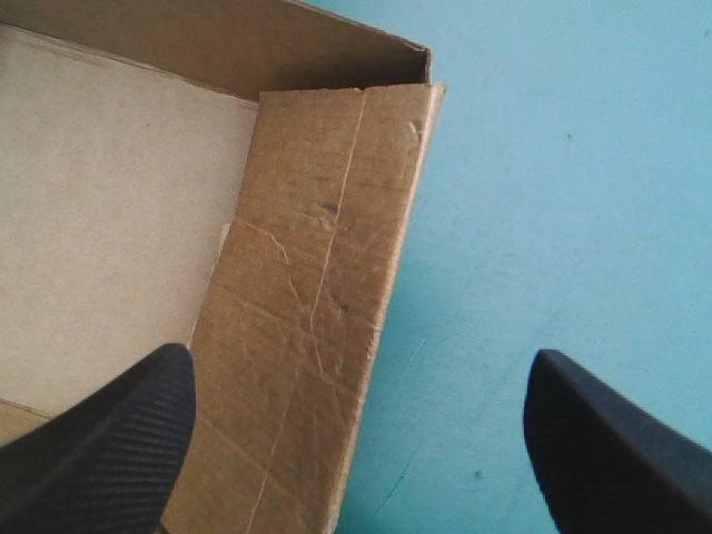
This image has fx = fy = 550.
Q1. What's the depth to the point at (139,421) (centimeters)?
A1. Roughly 9.4 cm

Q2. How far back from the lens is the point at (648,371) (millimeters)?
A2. Roughly 272 mm

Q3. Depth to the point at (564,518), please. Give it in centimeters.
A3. Roughly 10.3 cm

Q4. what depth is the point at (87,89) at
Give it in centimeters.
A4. Roughly 26.2 cm

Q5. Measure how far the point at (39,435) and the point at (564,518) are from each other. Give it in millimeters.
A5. Roughly 91 mm

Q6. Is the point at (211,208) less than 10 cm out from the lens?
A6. No

